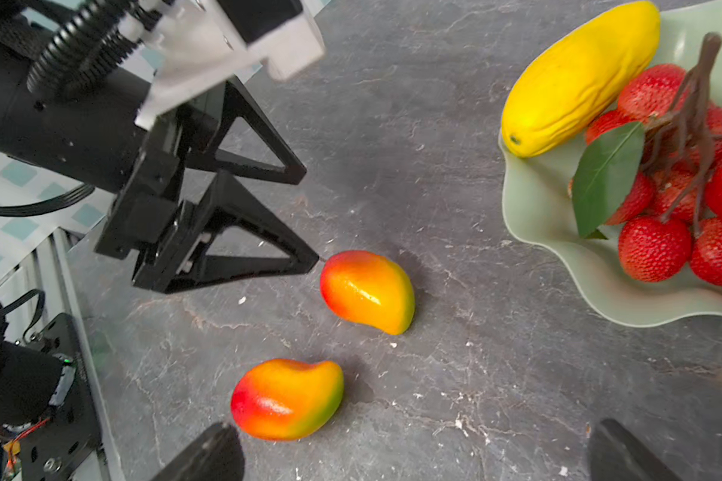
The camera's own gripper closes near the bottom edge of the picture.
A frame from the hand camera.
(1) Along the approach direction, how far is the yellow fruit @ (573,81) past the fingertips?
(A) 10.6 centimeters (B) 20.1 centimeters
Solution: B
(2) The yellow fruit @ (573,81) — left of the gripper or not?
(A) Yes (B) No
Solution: B
